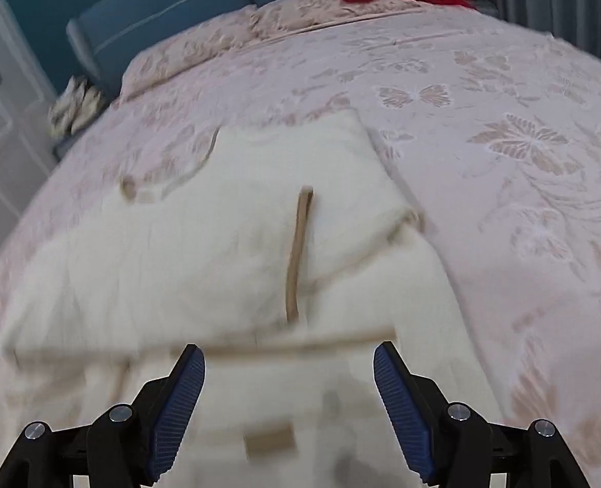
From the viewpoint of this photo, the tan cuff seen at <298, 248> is 0.238 meters away.
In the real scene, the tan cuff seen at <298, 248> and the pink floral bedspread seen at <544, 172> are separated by 0.274 meters, point to point.
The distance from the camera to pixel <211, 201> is 0.332 meters.
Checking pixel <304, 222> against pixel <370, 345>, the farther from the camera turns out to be pixel <304, 222>.
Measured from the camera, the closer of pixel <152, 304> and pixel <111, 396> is pixel <111, 396>.
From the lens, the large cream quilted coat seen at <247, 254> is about 0.258 meters away.
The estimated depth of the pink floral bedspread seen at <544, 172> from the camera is 0.259 meters.
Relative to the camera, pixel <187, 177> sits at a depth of 0.404 meters.
